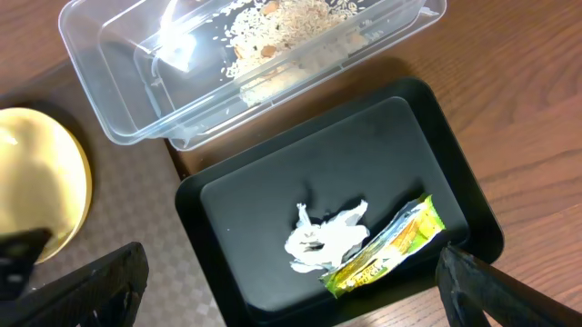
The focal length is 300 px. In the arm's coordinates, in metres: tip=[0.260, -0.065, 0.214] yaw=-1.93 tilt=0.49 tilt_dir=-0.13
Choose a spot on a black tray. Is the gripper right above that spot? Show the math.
Black tray: pixel (375, 153)
Going straight down, the gripper lands at: (314, 205)
Error right in the picture ≈ 0.063 m
Error up in the picture ≈ 0.056 m
Picture right, in the arm's axes = (cos(yaw), sin(yaw)) = (cos(-1.93), sin(-1.93)) = (-0.352, -0.936)
Picture up, in the arm's axes = (-sin(yaw), cos(yaw)) = (0.936, -0.352)
Move = error right * picture right + error up * picture up = 0.063 * (-0.352, -0.936) + 0.056 * (0.936, -0.352) = (0.030, -0.079) m
Goal = tip + move = (0.260, -0.065) + (0.030, -0.079) = (0.290, -0.144) m
Distance to move = sqrt(0.030^2 + (-0.079)^2) = 0.085 m
Lined up (within 0.02 m)? 0.085 >= 0.02, so no
